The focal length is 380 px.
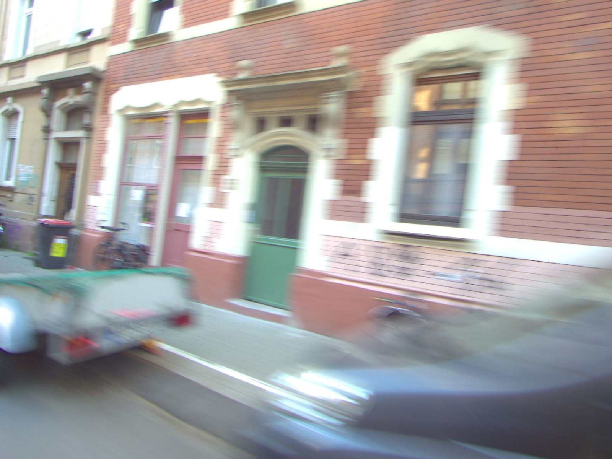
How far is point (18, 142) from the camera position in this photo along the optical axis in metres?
10.7

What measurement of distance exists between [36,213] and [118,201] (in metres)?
3.07

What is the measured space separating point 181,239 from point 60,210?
15.2 feet

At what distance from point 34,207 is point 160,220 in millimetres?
4968

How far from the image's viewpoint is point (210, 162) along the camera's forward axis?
7044 mm

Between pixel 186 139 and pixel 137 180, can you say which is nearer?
pixel 186 139

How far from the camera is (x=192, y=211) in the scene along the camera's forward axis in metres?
7.88

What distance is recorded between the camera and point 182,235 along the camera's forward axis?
7.70m

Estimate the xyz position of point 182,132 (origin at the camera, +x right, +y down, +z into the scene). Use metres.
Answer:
(-2.77, -1.98, 7.95)

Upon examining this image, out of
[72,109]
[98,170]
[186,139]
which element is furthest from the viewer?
[72,109]

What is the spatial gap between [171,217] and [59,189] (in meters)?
4.52

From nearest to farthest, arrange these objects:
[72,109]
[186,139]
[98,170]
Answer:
[186,139] → [98,170] → [72,109]

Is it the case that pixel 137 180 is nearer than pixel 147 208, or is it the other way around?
pixel 147 208

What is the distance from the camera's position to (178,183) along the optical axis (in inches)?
311

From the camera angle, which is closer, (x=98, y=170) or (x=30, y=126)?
(x=98, y=170)

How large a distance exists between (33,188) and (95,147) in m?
2.90

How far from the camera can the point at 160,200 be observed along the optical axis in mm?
7687

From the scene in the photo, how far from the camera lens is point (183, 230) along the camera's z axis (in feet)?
25.3

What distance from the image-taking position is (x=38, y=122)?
1023 cm

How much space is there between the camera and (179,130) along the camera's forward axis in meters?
7.93

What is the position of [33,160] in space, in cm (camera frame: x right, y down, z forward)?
(-782, -186, 1024)

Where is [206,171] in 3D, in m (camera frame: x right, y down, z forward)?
(-2.00, -1.04, 7.06)

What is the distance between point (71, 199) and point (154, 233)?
3672mm
